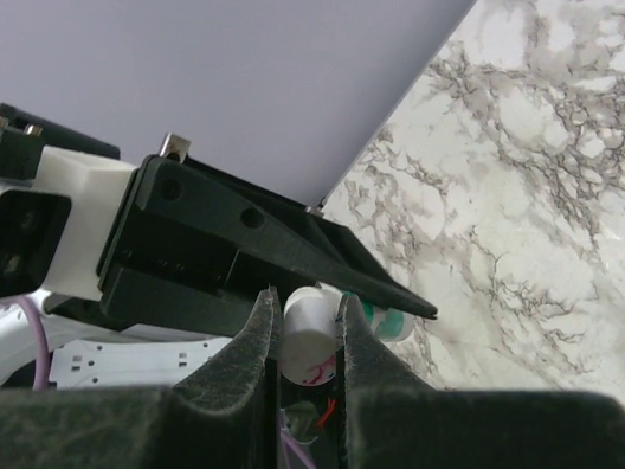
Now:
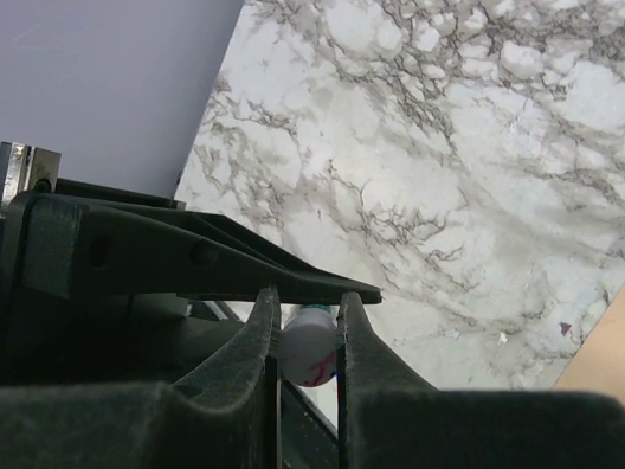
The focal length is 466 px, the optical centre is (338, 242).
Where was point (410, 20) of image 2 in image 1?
[579, 127]
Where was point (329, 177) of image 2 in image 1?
[469, 239]
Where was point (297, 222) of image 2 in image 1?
[428, 270]
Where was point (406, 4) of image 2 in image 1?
[578, 112]
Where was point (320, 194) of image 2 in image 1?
[456, 252]
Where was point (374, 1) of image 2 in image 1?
[548, 102]
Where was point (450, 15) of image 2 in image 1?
[619, 132]
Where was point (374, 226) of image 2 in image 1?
[502, 293]
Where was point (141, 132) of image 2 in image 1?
[305, 157]
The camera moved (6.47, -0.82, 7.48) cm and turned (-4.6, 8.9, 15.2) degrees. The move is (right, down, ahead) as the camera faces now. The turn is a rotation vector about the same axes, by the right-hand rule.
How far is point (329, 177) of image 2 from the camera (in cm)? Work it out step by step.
Match in image 1: (469, 239)
Lens distortion: small
Without the rotation = (469, 239) rotated by (4.6, -8.9, -15.2) degrees = (385, 178)
Parallax in x = 385 - 329 = 56 px
Pixels from centre = 385 - 338 = 47 px
Depth = (focal length × move right - pixels from centre × move ahead) / parallax = (466 × 6.47 - 47 × 7.48) / 56 = (3015.02 - 351.56) / 56 = 2663.46 / 56 = 47.6 cm
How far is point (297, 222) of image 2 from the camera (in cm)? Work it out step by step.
Match in image 1: (428, 270)
Lens distortion: small
Without the rotation = (428, 270) rotated by (4.6, -8.9, -15.2) degrees = (355, 218)
Parallax in x = 355 - 297 = 58 px
Pixels from centre = 355 - 338 = 17 px
Depth = (focal length × move right - pixels from centre × move ahead) / parallax = (466 × 6.47 - 17 × 7.48) / 58 = (3015.02 - 127.16) / 58 = 2887.86 / 58 = 49.8 cm
